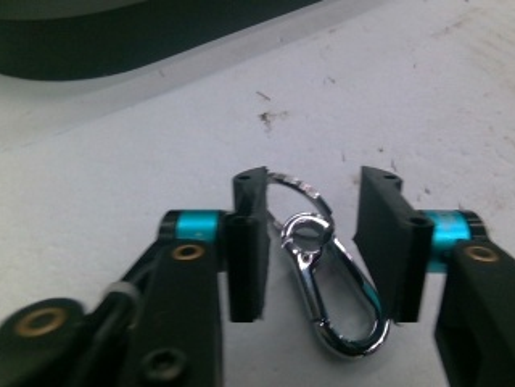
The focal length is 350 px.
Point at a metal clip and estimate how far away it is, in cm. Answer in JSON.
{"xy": [353, 349], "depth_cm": 10.4}
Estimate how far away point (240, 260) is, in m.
0.077
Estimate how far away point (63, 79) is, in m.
0.163
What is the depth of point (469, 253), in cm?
7.0
